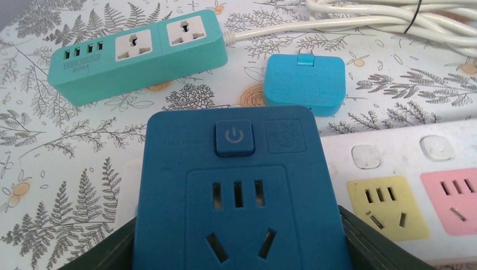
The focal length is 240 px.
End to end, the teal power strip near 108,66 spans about 15.6 centimeters.
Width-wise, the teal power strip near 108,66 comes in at 5.5 centimeters.
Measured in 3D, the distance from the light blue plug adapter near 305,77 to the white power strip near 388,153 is 8.7 centimeters.
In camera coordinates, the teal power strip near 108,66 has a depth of 20.8 centimeters.
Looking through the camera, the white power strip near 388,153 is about 14.6 centimeters away.
